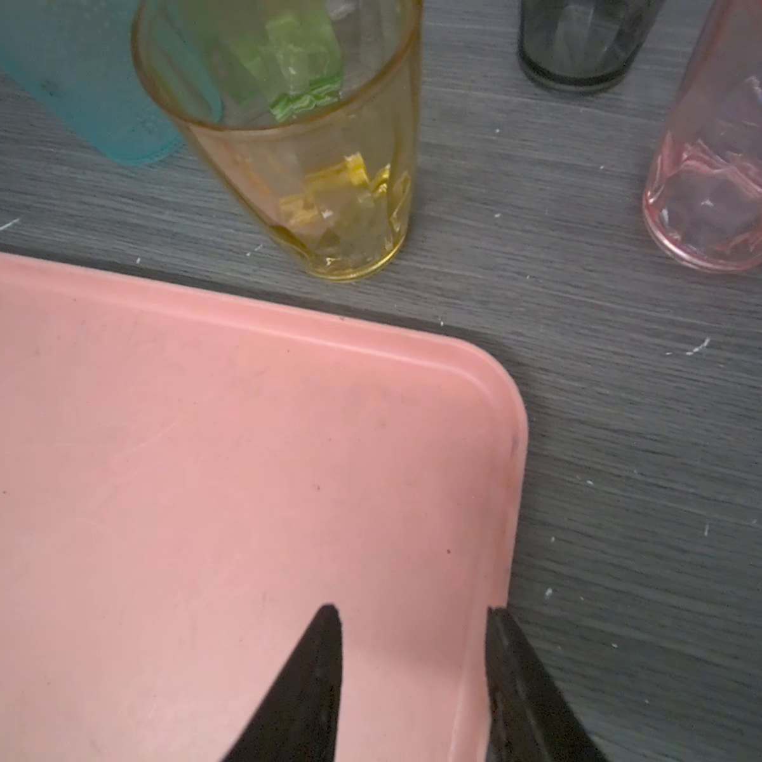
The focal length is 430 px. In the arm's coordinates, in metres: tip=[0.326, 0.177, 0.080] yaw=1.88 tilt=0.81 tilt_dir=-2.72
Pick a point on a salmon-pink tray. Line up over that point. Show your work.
Salmon-pink tray: pixel (134, 467)
Where the gripper would land: (435, 593)
Gap right in the picture ≈ -0.124 m
Gap up in the picture ≈ 0.045 m
Picture right, in the arm's axes = (cos(yaw), sin(yaw)) = (cos(1.88), sin(1.88)) = (-0.304, 0.953)
Picture up, in the arm's axes = (-sin(yaw), cos(yaw)) = (-0.953, -0.304)
Move = gap right × picture right + gap up × picture up = -0.124 × (-0.304, 0.953) + 0.045 × (-0.953, -0.304) = (-0.005, -0.132) m
Target = tip + move = (0.326, 0.177) + (-0.005, -0.132) = (0.321, 0.045) m
Distance to move = √((-0.005)² + (-0.132)²) = 0.132 m
Lined up before the move (within 0.02 m)? 0.132 ≥ 0.02, so no
